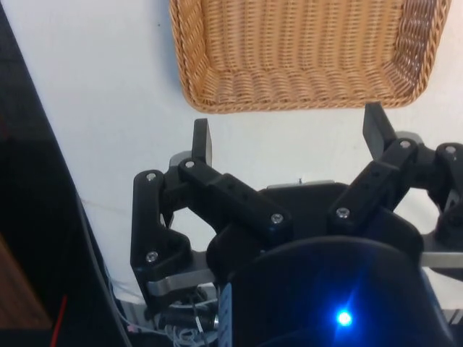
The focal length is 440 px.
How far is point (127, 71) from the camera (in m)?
0.589
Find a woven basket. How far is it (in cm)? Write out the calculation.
Location: (251, 54)
Edges: (177, 56), (435, 56)
Size in pixels = 435 - 177 = 258 px
True size ≈ 29.7 cm
Distance from the camera = focal length * true size / size in pixels = 440 * 29.7 / 258 = 50.7 cm
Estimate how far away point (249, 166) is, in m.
0.711
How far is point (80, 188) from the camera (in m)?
0.740
